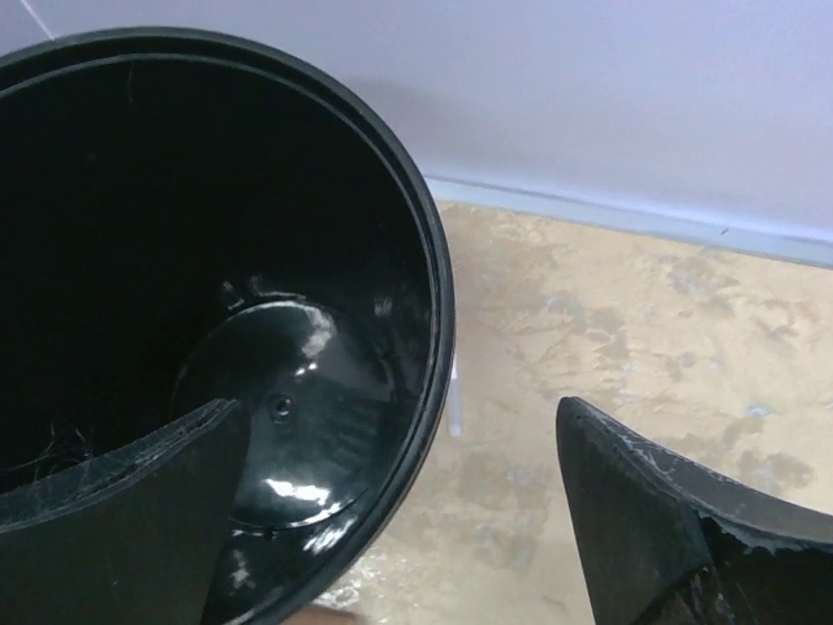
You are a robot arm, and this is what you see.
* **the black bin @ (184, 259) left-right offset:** left: 13.4 centimetres
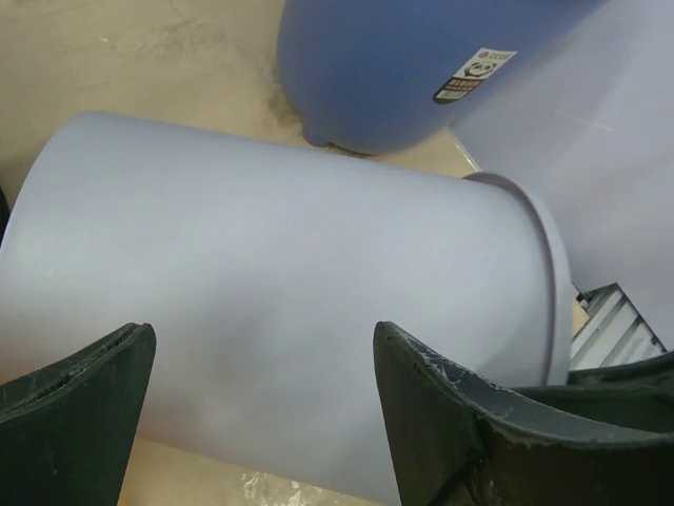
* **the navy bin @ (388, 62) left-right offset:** right: 8.5 centimetres
